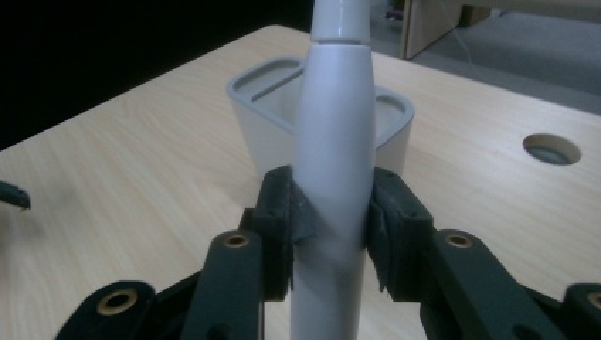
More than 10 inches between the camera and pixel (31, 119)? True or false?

True

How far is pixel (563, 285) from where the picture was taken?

8.9 inches

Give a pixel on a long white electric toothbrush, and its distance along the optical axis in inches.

(333, 170), 3.3 inches

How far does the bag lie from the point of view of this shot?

The camera can't see the bag from here.

